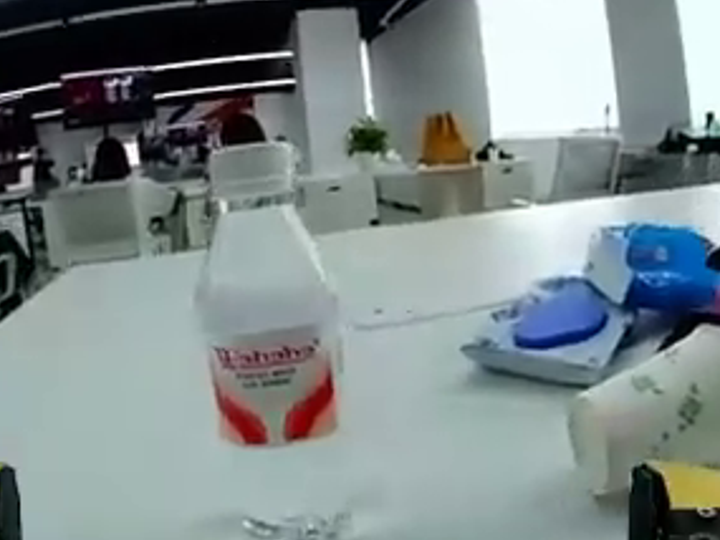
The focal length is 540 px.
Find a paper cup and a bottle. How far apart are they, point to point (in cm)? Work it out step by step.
Paper cup: pixel (685, 405), depth ~ 19.7 cm
Bottle: pixel (264, 301), depth ~ 18.9 cm
Gap in the image plane ~ 19.2 cm
Depth gap = 19.7 - 18.9 = 0.8 cm
Distance = sqrt(gap in the image plane**2 + depth gap**2) = sqrt(19.2**2 + 0.8**2) = 19.2 cm
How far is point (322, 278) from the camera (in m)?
0.202
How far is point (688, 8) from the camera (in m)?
2.302
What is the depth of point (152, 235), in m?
2.714
